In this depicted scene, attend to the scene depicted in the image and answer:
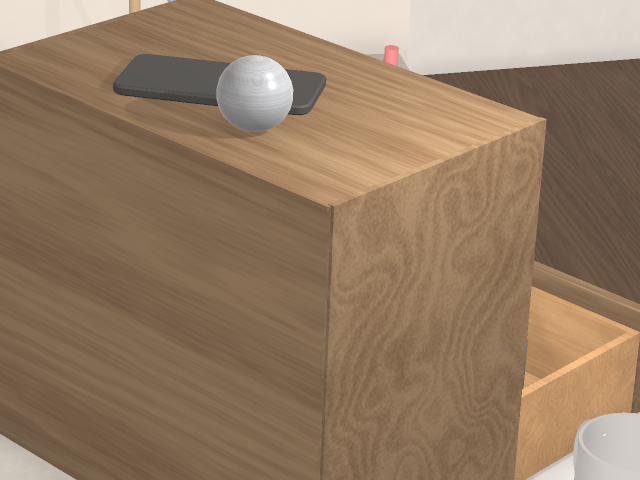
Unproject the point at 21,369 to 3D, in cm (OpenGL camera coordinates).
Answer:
(-25.4, -11.0, -175.3)

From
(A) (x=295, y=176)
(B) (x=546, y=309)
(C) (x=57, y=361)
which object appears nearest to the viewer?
(A) (x=295, y=176)

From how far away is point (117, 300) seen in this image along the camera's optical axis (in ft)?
5.342

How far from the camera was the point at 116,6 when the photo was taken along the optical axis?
8.551 feet

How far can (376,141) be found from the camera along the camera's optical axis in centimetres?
153.4

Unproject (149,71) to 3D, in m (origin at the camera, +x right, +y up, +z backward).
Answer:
(-0.135, 0.133, -1.625)

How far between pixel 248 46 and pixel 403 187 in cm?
28.6

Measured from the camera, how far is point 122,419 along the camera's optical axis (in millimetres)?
1672

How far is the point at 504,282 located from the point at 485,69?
3168mm

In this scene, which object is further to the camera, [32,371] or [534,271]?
[534,271]

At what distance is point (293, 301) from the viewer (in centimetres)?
148.0

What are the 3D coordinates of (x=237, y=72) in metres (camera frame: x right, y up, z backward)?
(-0.061, 0.123, -1.512)

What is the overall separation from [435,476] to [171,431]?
8.37 inches

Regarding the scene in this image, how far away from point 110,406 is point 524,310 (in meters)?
0.345

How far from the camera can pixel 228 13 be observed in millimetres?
1779

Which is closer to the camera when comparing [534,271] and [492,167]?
[492,167]

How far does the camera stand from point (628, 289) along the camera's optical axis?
375.9 cm

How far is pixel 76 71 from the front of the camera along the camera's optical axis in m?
1.642

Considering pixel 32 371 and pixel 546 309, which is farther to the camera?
pixel 546 309

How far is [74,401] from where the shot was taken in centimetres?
171.2

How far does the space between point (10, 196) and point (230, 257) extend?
261 mm

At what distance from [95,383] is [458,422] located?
29.9 centimetres

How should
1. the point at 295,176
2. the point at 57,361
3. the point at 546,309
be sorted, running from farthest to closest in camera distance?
1. the point at 546,309
2. the point at 57,361
3. the point at 295,176
